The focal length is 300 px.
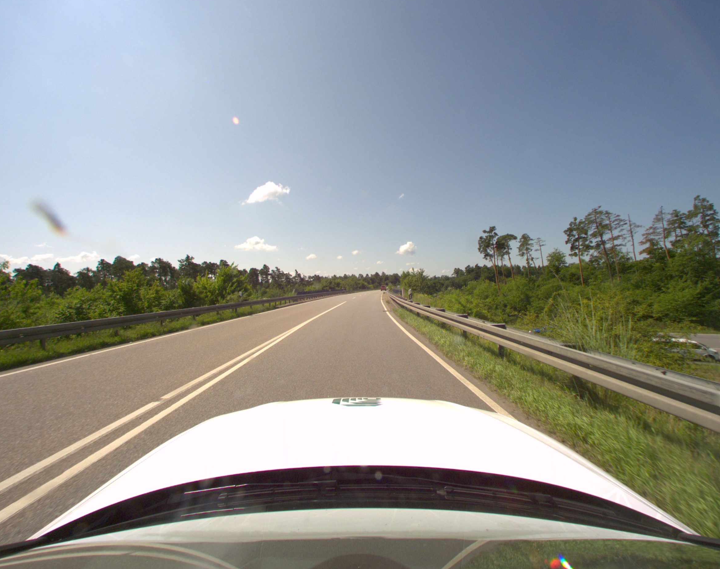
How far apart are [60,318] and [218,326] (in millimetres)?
11548

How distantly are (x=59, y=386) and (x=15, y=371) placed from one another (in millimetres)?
1981

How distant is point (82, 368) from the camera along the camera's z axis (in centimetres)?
584

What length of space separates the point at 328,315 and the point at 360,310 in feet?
11.7

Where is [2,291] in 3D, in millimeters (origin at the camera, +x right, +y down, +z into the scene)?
(-11356, 226, 9133)

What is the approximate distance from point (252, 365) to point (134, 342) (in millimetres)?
5364

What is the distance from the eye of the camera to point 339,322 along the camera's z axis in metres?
13.0

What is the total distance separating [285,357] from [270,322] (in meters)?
7.09

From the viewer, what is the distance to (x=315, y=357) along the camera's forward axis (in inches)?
256

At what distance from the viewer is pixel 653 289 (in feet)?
196

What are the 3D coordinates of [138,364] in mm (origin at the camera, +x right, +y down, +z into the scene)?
(-4644, 1639, 6090)

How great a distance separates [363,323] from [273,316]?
6122mm

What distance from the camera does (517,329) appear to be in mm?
5455

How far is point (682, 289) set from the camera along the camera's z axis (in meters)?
50.6

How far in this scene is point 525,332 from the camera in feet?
17.2

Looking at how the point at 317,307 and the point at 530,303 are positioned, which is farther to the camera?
the point at 530,303

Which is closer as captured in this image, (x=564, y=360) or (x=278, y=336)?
(x=564, y=360)

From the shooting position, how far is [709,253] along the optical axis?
180ft

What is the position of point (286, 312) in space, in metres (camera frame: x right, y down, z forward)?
(-4.67, 1.72, 18.60)

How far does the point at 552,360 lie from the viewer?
12.5 feet

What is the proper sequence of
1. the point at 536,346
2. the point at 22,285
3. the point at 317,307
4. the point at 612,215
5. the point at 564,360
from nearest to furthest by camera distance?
the point at 564,360 < the point at 536,346 < the point at 22,285 < the point at 317,307 < the point at 612,215

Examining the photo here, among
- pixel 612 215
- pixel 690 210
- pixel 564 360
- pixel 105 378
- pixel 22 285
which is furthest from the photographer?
pixel 612 215

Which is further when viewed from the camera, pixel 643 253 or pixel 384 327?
pixel 643 253
